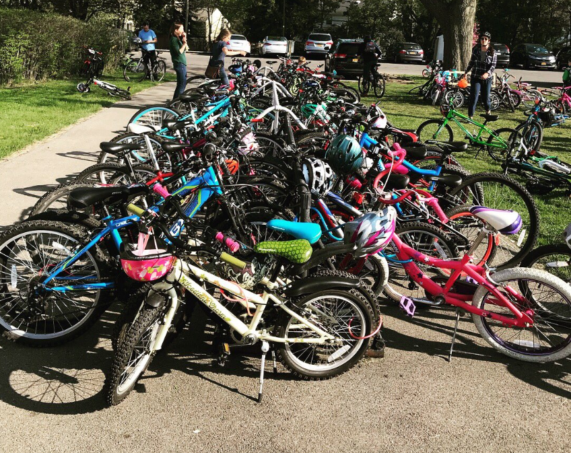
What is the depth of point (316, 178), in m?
4.18
